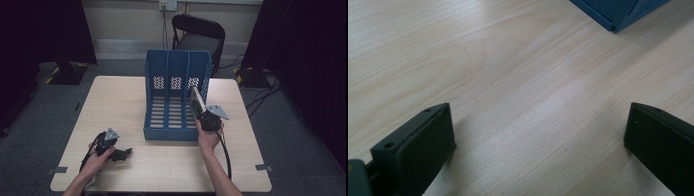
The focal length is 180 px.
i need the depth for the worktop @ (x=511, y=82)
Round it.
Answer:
4 inches
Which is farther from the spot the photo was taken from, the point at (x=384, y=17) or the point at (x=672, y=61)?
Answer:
The point at (x=384, y=17)
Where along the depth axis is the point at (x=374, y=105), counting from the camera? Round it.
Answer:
4 inches
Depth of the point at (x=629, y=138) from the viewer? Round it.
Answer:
3 inches
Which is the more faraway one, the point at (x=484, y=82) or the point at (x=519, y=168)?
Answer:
The point at (x=484, y=82)
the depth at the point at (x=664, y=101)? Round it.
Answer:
4 inches
